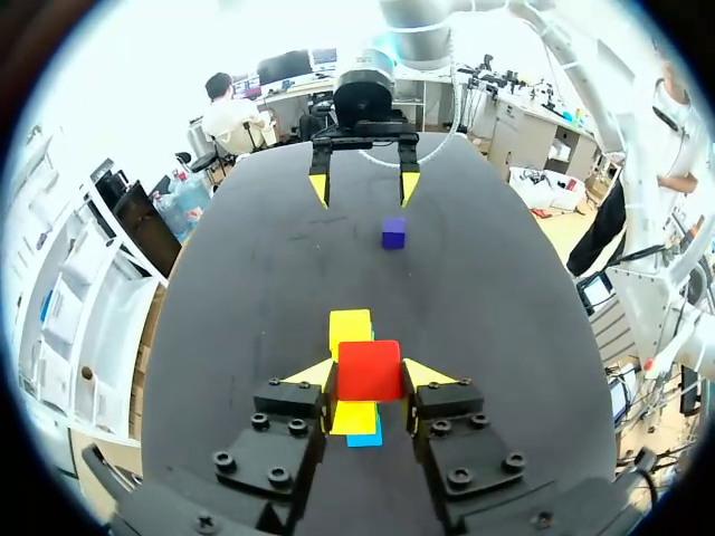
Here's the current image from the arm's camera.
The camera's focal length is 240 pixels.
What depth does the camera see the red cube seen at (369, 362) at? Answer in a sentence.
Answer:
It's roughly 10.8 cm from the lens.
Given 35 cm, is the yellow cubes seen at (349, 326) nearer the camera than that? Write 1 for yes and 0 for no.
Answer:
1
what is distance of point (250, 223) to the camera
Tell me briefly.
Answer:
Close to 38.4 cm.
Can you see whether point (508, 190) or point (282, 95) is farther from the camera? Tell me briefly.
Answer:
Point (282, 95).
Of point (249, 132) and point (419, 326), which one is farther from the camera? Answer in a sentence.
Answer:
Point (249, 132) is farther.
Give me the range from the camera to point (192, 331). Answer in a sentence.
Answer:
The camera is 26.0 cm from point (192, 331).
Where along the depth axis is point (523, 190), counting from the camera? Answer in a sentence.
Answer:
It's about 142.2 cm away.
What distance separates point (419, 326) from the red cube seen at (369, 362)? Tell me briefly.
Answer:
Just about 16.3 cm.
